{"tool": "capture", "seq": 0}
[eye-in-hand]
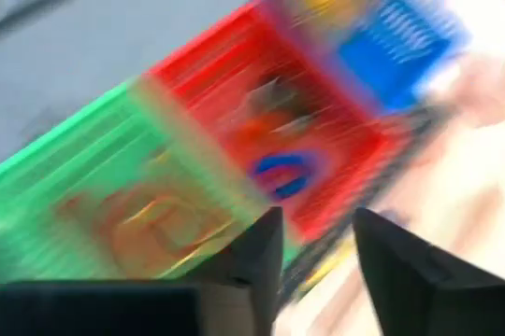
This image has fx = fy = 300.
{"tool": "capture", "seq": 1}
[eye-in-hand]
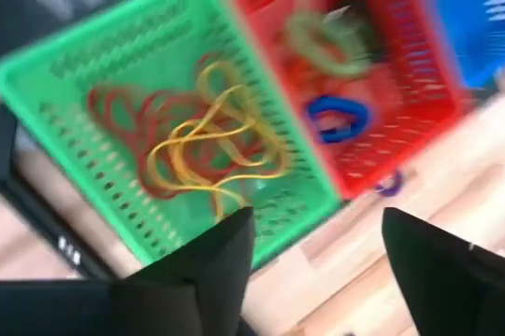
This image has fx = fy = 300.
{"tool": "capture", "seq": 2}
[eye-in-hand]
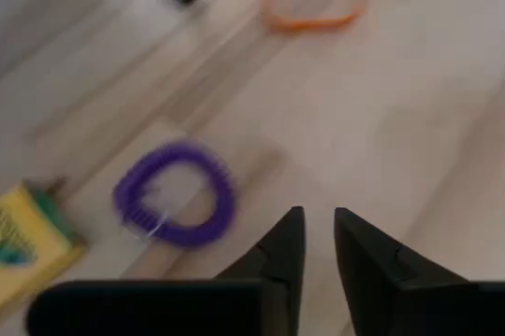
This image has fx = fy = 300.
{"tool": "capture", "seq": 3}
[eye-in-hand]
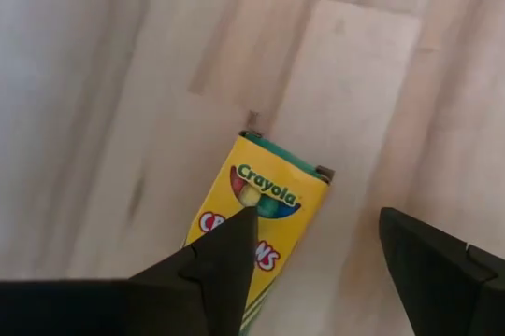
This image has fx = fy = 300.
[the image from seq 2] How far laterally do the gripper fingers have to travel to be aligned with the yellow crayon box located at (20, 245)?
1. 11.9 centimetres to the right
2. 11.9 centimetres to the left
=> 2
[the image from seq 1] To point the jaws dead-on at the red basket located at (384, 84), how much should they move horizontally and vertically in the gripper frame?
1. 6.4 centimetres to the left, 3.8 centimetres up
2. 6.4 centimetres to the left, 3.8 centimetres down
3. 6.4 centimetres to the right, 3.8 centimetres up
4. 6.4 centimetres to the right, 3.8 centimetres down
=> 3
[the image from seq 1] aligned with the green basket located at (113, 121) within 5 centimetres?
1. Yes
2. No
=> 2
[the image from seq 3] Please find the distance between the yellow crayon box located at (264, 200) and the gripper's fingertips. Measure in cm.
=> 2.2 centimetres
